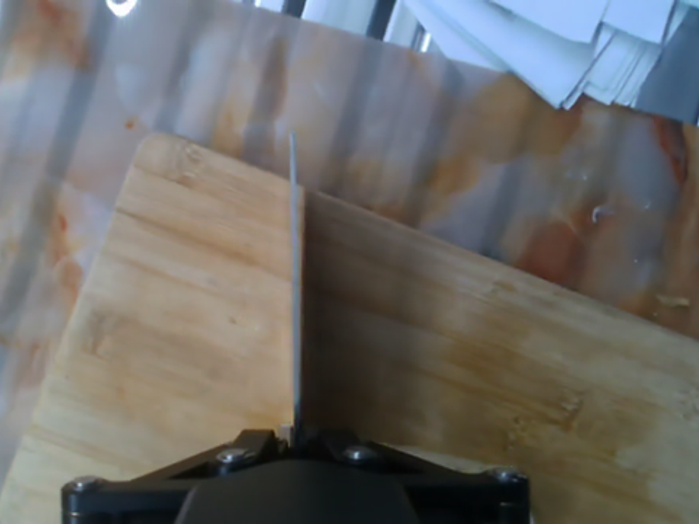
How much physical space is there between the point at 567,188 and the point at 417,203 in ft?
0.23

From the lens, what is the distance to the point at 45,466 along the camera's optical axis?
0.879 feet

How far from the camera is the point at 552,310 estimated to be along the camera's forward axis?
0.29 m

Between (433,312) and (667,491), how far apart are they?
5.08 inches

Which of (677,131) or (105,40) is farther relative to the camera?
(677,131)

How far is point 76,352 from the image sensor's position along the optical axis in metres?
0.27

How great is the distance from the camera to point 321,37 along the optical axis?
0.974 ft

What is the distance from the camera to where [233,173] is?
277 millimetres

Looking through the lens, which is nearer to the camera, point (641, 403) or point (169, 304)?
point (169, 304)

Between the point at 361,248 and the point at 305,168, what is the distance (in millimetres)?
46

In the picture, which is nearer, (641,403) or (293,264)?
(293,264)

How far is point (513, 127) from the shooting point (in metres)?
0.31

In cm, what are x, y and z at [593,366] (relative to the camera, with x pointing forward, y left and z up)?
(29.5, -10.6, -4.5)

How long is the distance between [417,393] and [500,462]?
0.152ft

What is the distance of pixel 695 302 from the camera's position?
317mm

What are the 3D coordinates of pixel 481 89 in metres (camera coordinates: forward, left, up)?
(0.306, -0.060, 0.079)

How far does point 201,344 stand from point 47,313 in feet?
0.23

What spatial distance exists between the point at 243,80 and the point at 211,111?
0.02 m

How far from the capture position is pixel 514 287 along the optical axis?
11.48 inches

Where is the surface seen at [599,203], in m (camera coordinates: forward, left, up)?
(0.312, -0.115, 0.027)

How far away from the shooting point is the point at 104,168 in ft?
0.94
